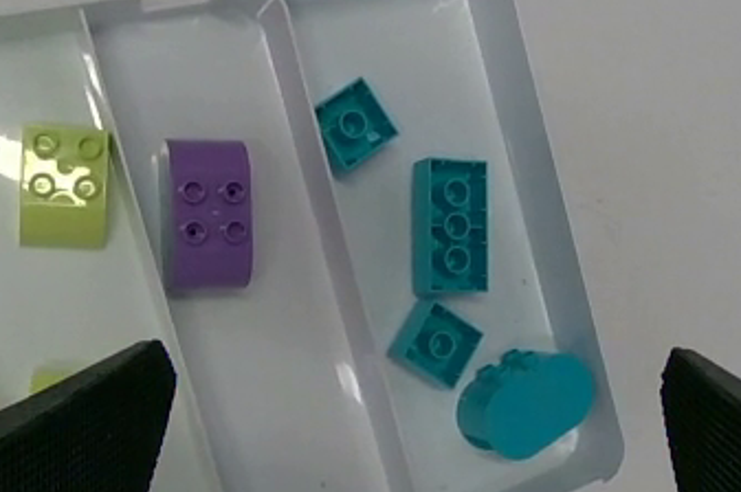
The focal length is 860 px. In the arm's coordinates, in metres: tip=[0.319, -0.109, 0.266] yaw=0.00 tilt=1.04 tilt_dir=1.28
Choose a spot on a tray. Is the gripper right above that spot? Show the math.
Tray: at (566, 275)
Going straight down, the gripper lands at: (187, 342)
Gap right in the image ~ 0.180 m
Gap up in the image ~ 0.035 m
Image right, in the arm's axes = (cos(yaw), sin(yaw)) = (cos(0.00), sin(0.00)) = (1.000, 0.000)
Image up, in the arm's axes = (-sin(yaw), cos(yaw)) = (0.000, 1.000)
Move = gap right * image right + gap up * image up = 0.180 * (1.000, 0.000) + 0.035 * (0.000, 1.000) = (0.180, 0.035) m
Goal = tip + move = (0.319, -0.109) + (0.180, 0.035) = (0.499, -0.074) m
Distance to move = sqrt(0.180**2 + 0.035**2) = 0.183 m
Lined up (within 0.02 m)? 0.183 >= 0.02, so no
